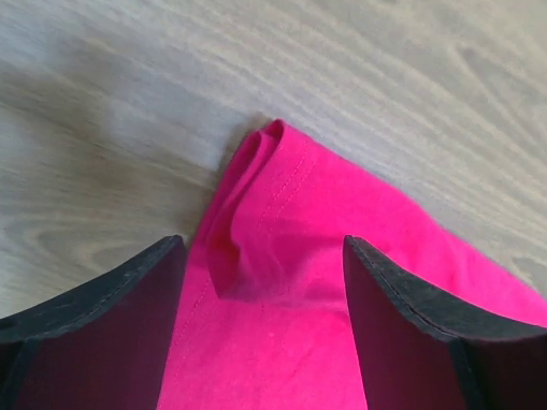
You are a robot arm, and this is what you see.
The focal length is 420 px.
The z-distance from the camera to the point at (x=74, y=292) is 10 centimeters.
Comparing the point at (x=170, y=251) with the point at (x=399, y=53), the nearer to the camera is the point at (x=170, y=251).
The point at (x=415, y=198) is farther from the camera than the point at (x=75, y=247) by 7 centimeters.
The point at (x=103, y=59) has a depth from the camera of 16 centimeters.
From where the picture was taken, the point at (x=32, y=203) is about 16 centimeters away.
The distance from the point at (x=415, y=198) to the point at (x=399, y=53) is 8 centimeters.
